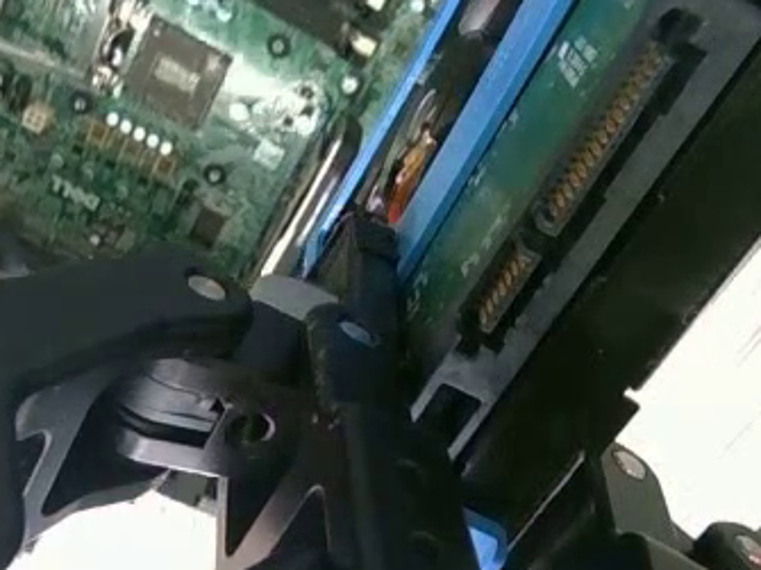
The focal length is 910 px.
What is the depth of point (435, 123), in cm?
17.3
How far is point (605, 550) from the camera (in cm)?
10.9
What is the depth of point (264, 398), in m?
0.12
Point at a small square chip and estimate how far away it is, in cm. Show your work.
Position in the image: (178, 73)
Endpoints: (136, 53), (215, 93)
Size in the image = sqrt((215 - 136)**2 + (93 - 53)**2) = 89 px
True size ~ 4.2 cm
Distance = focal length * true size / size in the image = 910 * 4.2 / 89 = 42.9 cm
